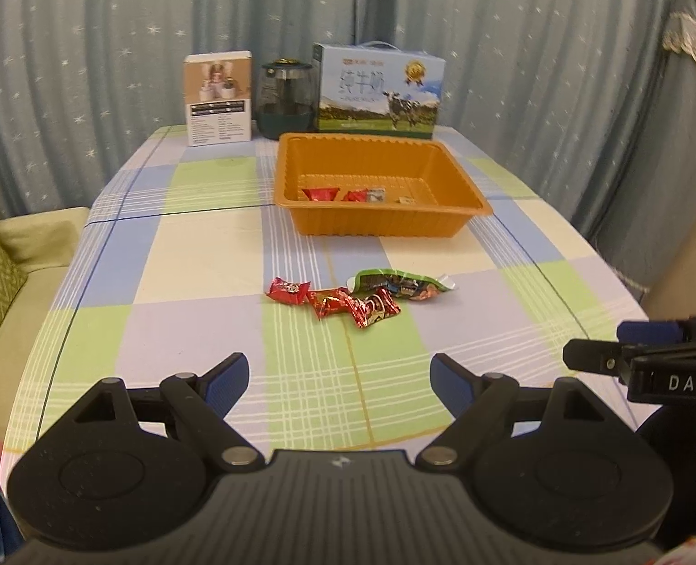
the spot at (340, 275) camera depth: 38.3 cm.
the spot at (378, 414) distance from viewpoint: 26.5 cm.
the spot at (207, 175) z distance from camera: 52.2 cm.
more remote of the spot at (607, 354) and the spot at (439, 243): The spot at (439, 243).
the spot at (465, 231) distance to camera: 47.6 cm.
